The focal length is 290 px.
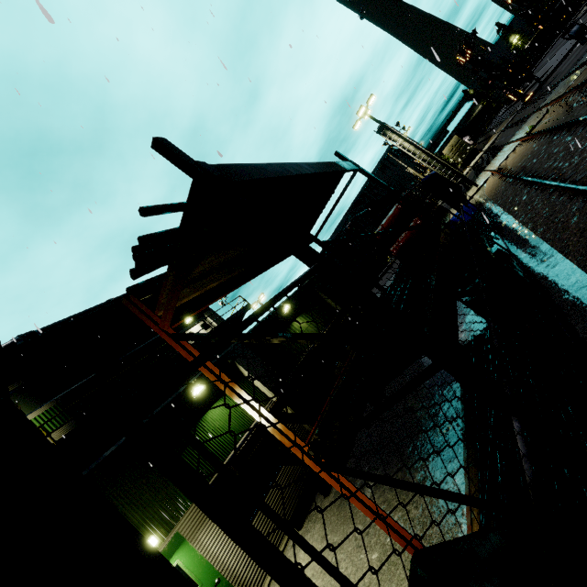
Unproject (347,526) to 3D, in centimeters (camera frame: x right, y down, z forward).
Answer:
(107, 466, 586)

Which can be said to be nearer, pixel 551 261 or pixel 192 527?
pixel 551 261

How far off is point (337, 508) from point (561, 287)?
645 cm

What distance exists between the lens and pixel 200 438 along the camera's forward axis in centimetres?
891

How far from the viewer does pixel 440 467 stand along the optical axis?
4672 millimetres

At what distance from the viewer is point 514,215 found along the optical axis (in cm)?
980

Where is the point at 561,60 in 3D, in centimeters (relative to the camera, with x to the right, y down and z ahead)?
(2719, -2366, 2975)

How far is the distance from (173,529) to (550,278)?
10.00 metres

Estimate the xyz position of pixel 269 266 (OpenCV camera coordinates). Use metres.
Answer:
(-0.43, -0.48, 5.16)

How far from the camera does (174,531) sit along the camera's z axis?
7.14 meters

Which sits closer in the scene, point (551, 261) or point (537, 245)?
point (551, 261)

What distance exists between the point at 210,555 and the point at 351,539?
156 inches

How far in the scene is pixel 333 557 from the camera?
18.2ft

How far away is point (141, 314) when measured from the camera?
3.24m

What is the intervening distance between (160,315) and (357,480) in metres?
6.15

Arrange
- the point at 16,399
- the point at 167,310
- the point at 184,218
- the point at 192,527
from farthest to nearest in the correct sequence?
the point at 16,399
the point at 192,527
the point at 167,310
the point at 184,218

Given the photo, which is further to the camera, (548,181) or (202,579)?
(548,181)

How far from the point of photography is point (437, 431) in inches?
213

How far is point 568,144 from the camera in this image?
9.52m

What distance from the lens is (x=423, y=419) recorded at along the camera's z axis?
20.1 ft

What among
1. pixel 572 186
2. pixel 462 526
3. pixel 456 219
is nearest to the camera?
pixel 462 526

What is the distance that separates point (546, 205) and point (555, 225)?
4.93ft

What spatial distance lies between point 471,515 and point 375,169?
77808 millimetres
